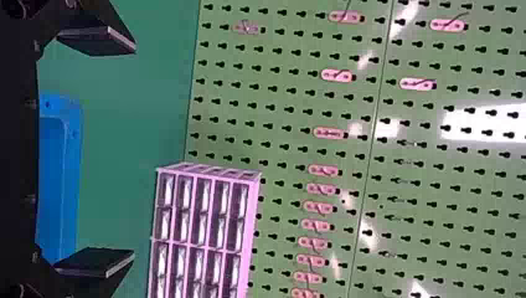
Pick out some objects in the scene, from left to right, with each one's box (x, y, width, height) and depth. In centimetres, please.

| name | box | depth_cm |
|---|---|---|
| blue plastic bin | [36, 94, 47, 169] | 22.9 |
| pink compartment rack | [148, 163, 113, 135] | 59.5 |
| green pegboard | [186, 0, 340, 298] | 69.1 |
| pink pegboard hook | [233, 20, 28, 15] | 70.9 |
| pink pegboard hook | [294, 272, 30, 12] | 73.4 |
| pink pegboard hook | [296, 255, 32, 12] | 73.0 |
| pink pegboard hook | [298, 237, 31, 15] | 72.7 |
| pink pegboard hook | [301, 219, 33, 14] | 72.3 |
| pink pegboard hook | [304, 201, 30, 15] | 71.9 |
| pink pegboard hook | [306, 184, 31, 12] | 71.9 |
| pink pegboard hook | [308, 164, 32, 14] | 71.4 |
| pink pegboard hook | [314, 127, 35, 12] | 70.6 |
| pink pegboard hook | [321, 68, 34, 15] | 69.0 |
| pink pegboard hook | [329, 10, 36, 15] | 67.9 |
| pink pegboard hook | [399, 78, 38, 14] | 67.0 |
| pink pegboard hook | [430, 12, 39, 20] | 65.5 |

